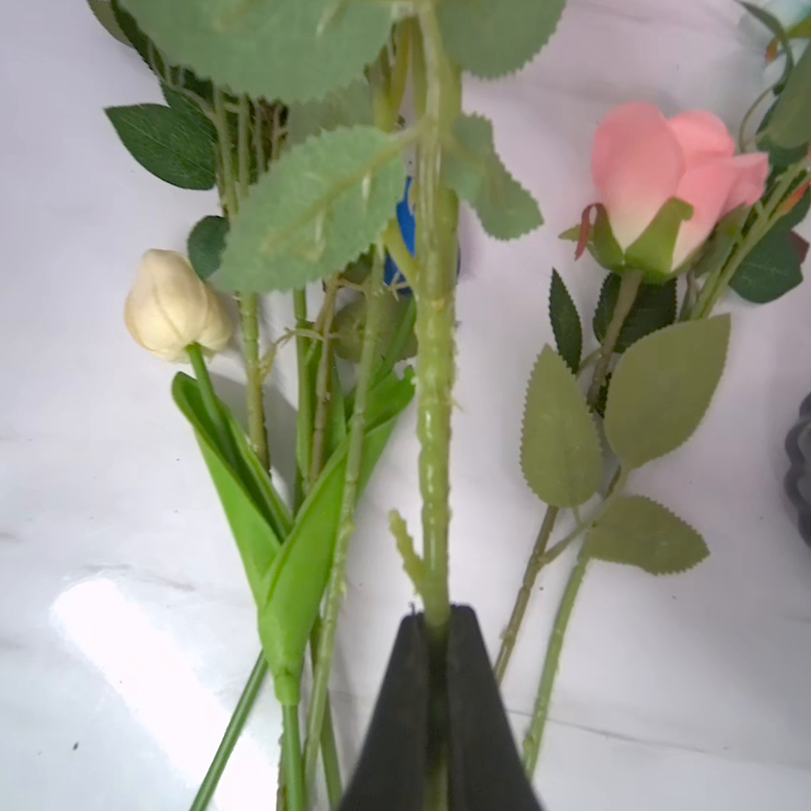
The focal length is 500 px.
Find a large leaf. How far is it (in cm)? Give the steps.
Location: (669, 369)
Edge pixels: (617, 367), (708, 404)
Span in the image = sqrt((708 - 617)^2 + (404 - 367)^2) = 98 px
Actual span: about 3.8 cm
Depth = focal length * actual span / span in the image = 500 * 3.8 / 98 = 19.4 cm
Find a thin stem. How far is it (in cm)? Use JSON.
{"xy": [231, 741], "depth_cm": 18.2}
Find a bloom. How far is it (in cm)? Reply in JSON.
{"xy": [176, 313], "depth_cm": 18.6}
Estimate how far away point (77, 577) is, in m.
0.195
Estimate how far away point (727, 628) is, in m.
0.194
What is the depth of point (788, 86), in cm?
19.1
